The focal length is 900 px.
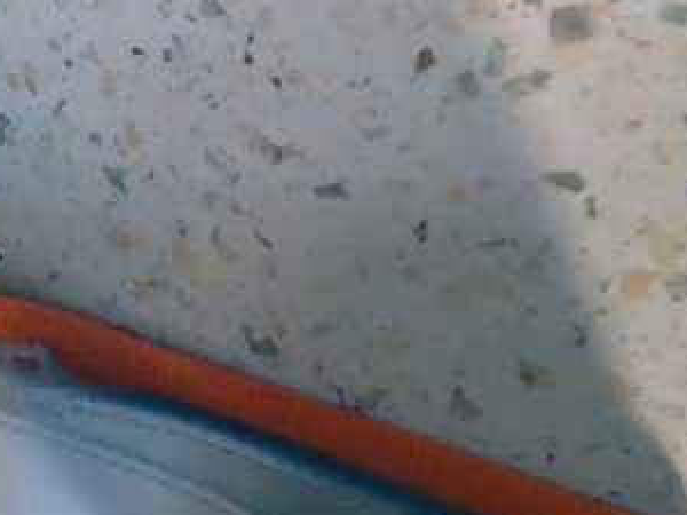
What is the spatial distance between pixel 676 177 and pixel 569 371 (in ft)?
0.06

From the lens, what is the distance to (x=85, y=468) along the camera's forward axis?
94mm

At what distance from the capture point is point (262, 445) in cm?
8.8

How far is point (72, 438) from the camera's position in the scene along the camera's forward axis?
94mm

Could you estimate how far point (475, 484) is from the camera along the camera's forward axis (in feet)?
0.27

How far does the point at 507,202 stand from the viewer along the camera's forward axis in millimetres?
76

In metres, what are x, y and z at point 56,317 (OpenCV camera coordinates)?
(-0.033, 0.007, 0.100)

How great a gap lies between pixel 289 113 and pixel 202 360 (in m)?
0.03

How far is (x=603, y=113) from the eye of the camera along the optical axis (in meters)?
0.07

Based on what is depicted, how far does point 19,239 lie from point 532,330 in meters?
0.06

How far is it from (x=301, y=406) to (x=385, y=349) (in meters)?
0.01

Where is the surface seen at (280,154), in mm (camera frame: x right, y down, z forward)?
(-6, -10, 85)

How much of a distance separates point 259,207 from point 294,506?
29 mm

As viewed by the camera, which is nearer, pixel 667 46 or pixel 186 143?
pixel 667 46

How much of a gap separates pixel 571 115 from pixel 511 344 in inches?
0.76

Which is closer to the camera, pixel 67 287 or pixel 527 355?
pixel 527 355

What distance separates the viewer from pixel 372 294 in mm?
83

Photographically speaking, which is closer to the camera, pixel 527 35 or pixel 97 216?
pixel 527 35

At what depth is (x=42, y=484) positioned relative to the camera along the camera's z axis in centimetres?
9.7

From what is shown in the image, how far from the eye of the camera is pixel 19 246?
103 mm

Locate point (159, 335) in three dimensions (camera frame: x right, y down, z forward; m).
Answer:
(-0.020, 0.008, 0.096)
